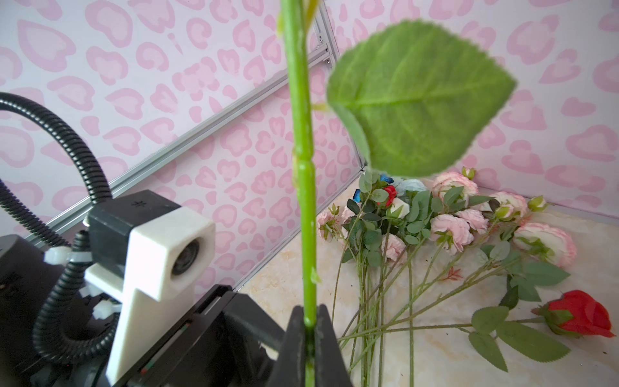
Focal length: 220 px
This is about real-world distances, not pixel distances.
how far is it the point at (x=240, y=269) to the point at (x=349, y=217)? The straight-line distance between the point at (x=240, y=269) and the point at (x=349, y=217) is 41.9 cm.
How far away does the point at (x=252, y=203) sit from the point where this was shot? From the viewpoint of this photo, the point at (x=252, y=203) is 69.2 cm away.
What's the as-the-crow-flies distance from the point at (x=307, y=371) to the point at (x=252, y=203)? The vector from the point at (x=307, y=371) to the point at (x=252, y=203) has a length of 64.0 cm.
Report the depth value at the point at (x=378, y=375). By my estimate, the point at (x=378, y=375) is 36.4 cm from the camera.
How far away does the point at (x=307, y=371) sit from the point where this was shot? The range from the camera to the point at (x=307, y=371) is 7.8 cm.
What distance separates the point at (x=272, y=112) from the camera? In this image, the depth of the point at (x=272, y=112) is roughly 64.4 cm.
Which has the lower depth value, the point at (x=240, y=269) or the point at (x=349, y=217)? In the depth comparison of the point at (x=240, y=269) and the point at (x=349, y=217), the closer one is the point at (x=349, y=217).
